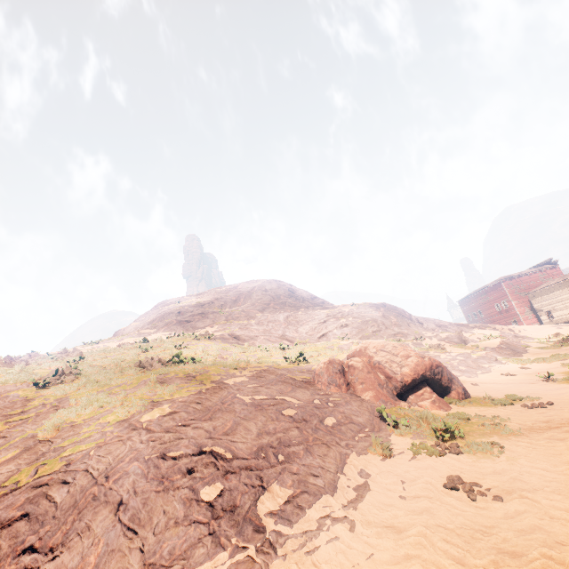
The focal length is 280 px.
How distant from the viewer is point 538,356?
1983 cm

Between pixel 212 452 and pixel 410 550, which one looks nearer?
pixel 410 550

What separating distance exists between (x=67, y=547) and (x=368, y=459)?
17.9ft

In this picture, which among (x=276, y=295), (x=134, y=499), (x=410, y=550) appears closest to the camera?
(x=410, y=550)

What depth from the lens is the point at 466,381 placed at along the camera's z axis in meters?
13.0

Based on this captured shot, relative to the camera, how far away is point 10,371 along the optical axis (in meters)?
10.4

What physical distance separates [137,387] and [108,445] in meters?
3.05

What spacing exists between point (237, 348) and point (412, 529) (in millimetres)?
13677

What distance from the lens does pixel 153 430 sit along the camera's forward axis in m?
6.28

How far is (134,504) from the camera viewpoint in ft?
15.2

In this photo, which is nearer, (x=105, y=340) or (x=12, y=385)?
(x=12, y=385)

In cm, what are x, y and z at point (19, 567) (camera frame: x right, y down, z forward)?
(-354, 377, 379)

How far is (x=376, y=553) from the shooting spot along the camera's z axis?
390cm

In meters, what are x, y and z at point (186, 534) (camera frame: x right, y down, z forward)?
(-1.49, 3.79, 4.31)

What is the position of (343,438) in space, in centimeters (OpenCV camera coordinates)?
(146, 381, 702)

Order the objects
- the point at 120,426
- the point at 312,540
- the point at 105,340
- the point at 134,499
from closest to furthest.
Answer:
the point at 312,540 < the point at 134,499 < the point at 120,426 < the point at 105,340

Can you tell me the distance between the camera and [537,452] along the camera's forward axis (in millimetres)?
6035

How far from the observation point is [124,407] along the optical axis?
7.19m

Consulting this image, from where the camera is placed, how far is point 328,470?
5.83 m

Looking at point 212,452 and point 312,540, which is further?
point 212,452

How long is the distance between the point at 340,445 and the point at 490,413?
540 cm

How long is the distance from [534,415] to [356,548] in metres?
7.43

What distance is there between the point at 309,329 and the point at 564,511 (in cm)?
2656
